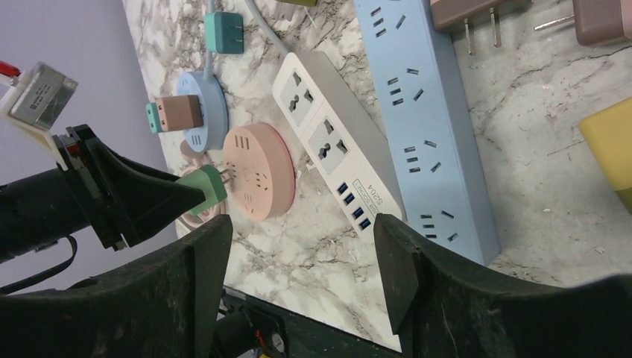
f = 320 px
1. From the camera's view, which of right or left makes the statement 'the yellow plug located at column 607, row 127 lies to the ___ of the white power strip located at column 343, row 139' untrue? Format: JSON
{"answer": "left"}
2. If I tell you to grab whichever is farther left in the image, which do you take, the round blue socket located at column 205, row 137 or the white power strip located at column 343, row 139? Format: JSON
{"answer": "the round blue socket"}
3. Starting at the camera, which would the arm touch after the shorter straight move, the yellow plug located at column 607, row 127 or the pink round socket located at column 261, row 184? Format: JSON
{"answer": "the yellow plug"}
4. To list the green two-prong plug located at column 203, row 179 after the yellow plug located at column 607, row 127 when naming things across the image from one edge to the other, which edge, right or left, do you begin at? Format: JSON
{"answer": "right"}
